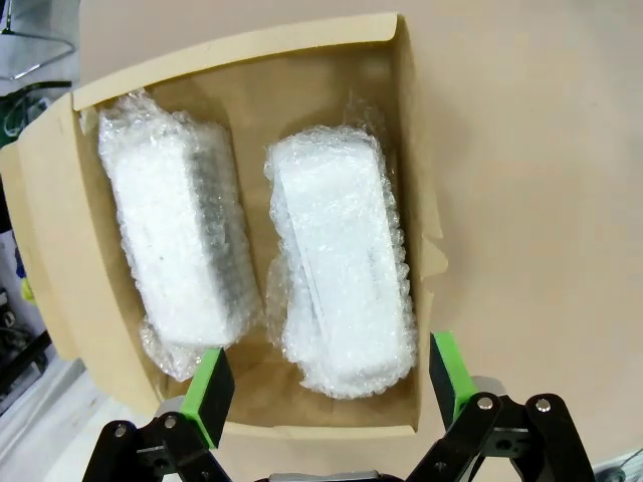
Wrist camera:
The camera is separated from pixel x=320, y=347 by 192 mm.
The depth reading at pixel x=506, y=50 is 202 mm.
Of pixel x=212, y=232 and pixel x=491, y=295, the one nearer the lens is pixel x=212, y=232.
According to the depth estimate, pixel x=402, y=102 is 177 mm from the camera.
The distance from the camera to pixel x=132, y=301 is 216 mm.
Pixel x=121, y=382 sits 243 mm from the camera.
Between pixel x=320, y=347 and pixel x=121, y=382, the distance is 174 mm.
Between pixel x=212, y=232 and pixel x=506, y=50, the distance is 228 mm.
